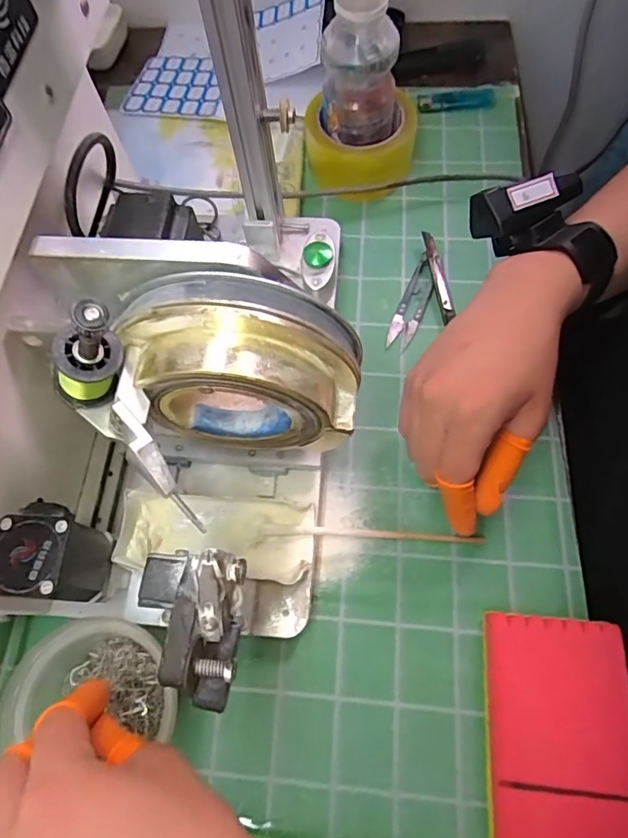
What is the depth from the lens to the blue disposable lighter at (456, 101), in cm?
52.7
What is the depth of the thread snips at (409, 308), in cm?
43.5
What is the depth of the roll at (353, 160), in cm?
47.3
